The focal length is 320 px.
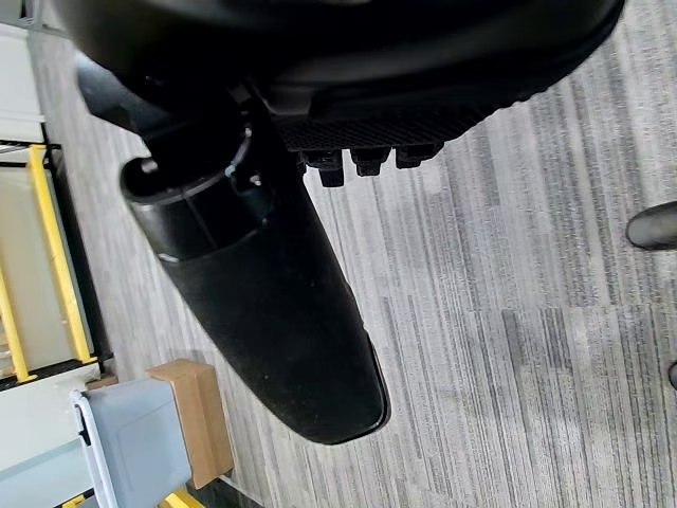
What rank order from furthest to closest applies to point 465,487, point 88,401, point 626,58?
point 88,401, point 465,487, point 626,58

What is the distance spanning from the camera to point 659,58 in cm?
43.6

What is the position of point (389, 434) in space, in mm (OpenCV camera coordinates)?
(140, 454, 844)

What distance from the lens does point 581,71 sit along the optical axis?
1.628ft

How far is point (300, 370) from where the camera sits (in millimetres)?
74

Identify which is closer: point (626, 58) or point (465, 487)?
point (626, 58)

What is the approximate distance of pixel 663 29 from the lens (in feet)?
1.40

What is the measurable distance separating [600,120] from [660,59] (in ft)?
0.32

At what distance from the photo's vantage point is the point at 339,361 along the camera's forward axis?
7.6cm

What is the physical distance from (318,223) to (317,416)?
1.92 inches

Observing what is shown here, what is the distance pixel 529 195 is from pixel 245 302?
0.63 m

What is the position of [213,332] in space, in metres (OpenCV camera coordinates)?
(-0.026, 0.015, 0.068)

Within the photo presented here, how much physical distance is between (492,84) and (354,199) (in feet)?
2.59

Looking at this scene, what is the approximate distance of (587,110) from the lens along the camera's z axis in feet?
1.63

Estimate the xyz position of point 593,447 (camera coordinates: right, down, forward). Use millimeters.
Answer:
(447, 322, 551)

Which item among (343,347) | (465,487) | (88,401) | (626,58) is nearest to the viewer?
(343,347)

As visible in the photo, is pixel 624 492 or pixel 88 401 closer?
pixel 624 492

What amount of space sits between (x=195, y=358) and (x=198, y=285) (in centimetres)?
184.7

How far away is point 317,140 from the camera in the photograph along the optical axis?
0.07m

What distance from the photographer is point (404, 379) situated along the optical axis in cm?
79.4

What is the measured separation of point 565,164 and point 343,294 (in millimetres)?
607

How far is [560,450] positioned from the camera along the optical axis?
0.59 metres
